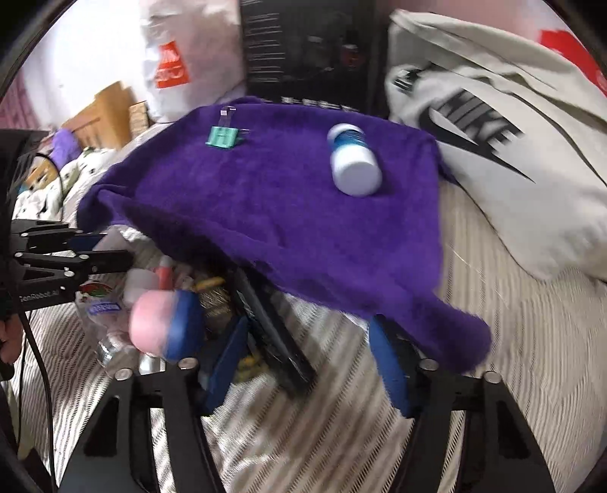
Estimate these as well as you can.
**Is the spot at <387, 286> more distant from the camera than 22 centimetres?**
No

